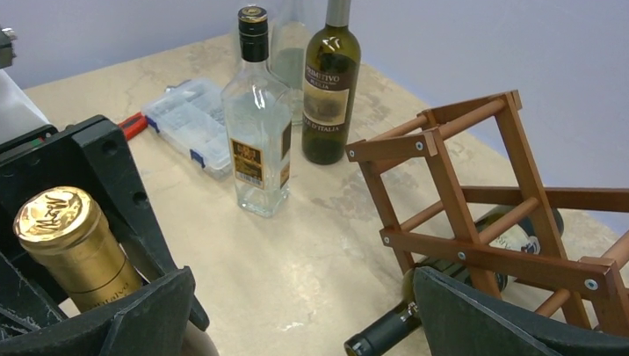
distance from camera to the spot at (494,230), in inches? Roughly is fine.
14 in
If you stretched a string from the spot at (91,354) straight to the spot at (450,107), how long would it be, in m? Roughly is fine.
0.43 m
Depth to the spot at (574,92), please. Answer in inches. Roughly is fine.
22 in
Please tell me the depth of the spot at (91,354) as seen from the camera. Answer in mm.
74 mm
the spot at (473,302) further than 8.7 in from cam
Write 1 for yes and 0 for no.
0
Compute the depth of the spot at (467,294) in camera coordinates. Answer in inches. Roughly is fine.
4 in
